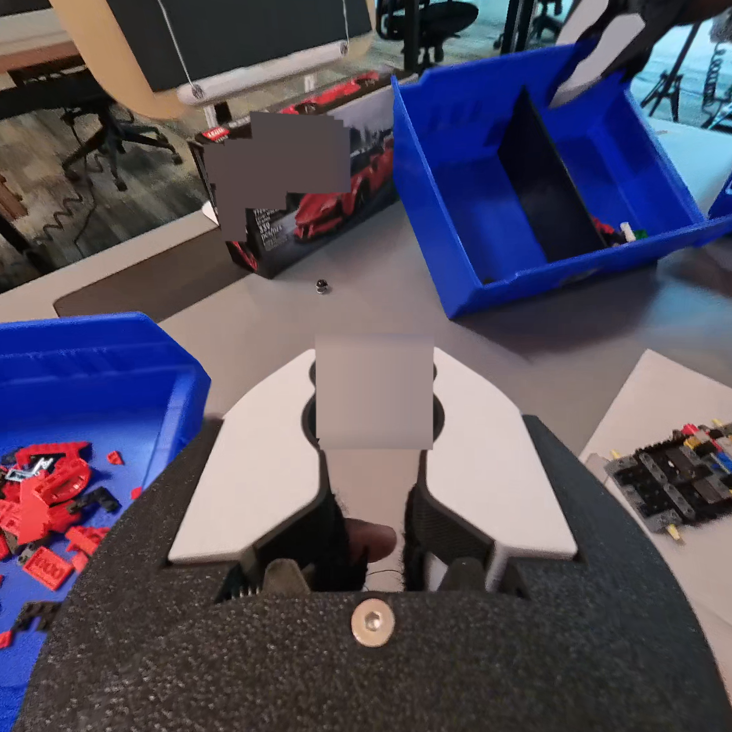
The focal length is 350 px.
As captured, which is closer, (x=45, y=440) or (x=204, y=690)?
(x=204, y=690)

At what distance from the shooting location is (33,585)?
0.788 ft

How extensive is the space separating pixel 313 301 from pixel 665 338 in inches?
14.02

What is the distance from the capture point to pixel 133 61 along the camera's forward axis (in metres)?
0.347

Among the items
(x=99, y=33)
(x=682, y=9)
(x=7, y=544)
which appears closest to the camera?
(x=7, y=544)

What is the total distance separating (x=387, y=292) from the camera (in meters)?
0.404

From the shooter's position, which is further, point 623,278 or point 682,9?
point 623,278

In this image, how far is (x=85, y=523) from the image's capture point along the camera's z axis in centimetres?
26.1

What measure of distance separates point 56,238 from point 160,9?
209.8cm

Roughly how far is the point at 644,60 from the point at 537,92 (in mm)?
92

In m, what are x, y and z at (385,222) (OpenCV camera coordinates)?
(0.028, -0.196, 0.494)

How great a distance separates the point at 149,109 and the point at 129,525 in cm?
44.7

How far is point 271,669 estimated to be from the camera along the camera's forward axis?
0.146 ft

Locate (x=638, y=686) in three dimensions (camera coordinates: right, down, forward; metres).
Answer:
(0.034, 0.039, 0.041)

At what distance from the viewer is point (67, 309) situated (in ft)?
1.406

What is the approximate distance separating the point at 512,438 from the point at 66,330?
28.9 centimetres

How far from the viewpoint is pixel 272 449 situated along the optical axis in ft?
0.276

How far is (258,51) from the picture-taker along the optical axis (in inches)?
15.61

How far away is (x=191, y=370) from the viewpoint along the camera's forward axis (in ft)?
0.901

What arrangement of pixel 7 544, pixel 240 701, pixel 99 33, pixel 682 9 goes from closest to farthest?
pixel 240 701, pixel 7 544, pixel 682 9, pixel 99 33

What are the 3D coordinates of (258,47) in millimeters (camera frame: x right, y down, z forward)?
(-114, -342, 396)

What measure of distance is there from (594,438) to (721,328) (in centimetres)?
19.4

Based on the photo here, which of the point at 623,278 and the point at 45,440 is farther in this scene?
the point at 623,278
